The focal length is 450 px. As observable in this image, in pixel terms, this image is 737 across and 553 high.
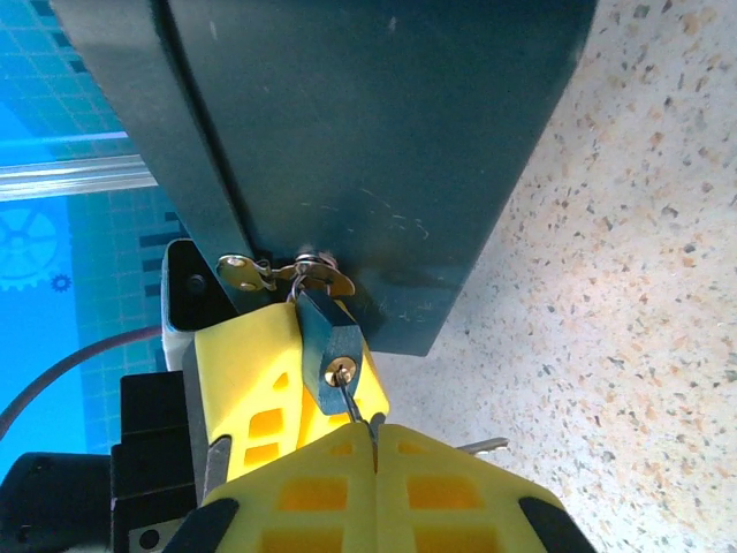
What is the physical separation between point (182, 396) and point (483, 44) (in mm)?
158

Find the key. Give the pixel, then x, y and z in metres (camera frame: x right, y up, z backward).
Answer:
(349, 399), at (-0.005, -0.028, -0.108)

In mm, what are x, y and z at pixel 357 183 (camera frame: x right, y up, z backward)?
(-3, 20, -93)

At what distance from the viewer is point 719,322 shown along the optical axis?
4.22 inches

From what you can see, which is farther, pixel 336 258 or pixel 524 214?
pixel 524 214

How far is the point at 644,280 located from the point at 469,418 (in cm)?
16.2

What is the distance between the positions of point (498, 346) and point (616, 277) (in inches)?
3.49

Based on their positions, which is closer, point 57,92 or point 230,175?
point 230,175

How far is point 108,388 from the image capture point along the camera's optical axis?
69.8 cm

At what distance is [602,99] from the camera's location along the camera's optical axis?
0.431ft

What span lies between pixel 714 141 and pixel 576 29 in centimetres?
6.5

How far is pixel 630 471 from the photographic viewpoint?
0.14m

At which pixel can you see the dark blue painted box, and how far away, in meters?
(346, 115), 0.076 meters

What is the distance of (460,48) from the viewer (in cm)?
6.4

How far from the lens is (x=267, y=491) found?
0.07 m

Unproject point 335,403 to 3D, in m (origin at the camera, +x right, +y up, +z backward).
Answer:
(-0.009, -0.031, -0.113)

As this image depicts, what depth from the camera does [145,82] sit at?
0.07 m

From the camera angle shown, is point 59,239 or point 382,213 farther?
point 59,239

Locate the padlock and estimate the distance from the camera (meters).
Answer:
[328,346], 0.104 meters

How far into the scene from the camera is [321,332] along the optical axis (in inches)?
4.22
